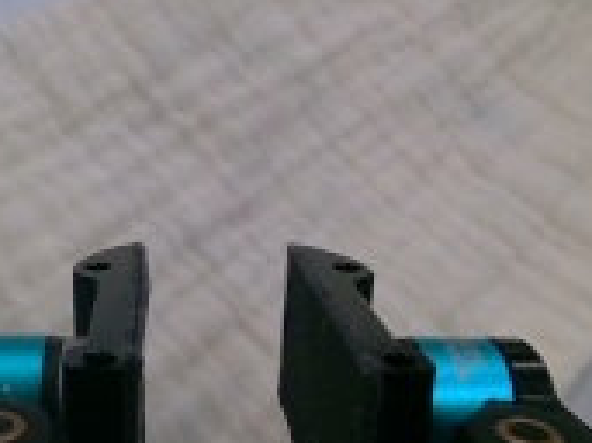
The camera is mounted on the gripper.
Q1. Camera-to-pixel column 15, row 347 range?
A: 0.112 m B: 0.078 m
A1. B

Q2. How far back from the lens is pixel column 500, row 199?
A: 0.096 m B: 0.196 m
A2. B

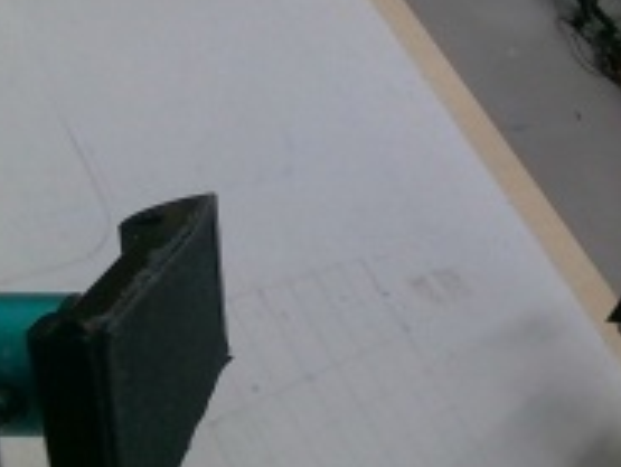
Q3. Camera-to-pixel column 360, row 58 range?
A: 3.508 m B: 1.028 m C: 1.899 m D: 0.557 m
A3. D

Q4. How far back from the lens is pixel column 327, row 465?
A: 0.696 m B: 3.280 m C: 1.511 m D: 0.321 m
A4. D

